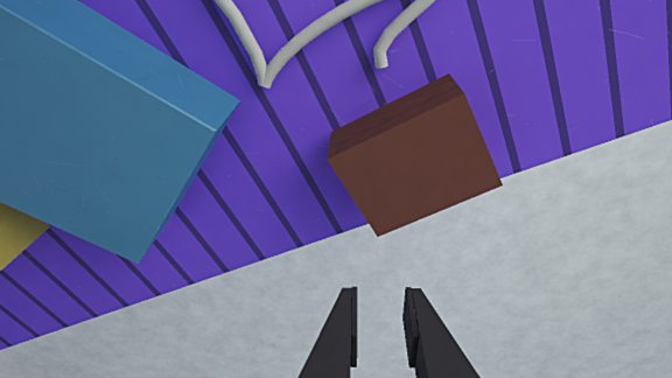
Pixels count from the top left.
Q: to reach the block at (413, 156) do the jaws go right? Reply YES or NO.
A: YES
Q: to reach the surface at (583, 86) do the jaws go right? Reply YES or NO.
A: YES
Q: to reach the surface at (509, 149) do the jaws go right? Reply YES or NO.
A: YES
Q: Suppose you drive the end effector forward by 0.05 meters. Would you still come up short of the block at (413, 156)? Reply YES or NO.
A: YES
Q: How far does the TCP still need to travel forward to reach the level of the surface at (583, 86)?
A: 4.5 inches
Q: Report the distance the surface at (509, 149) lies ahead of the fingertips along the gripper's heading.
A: 4.5 inches
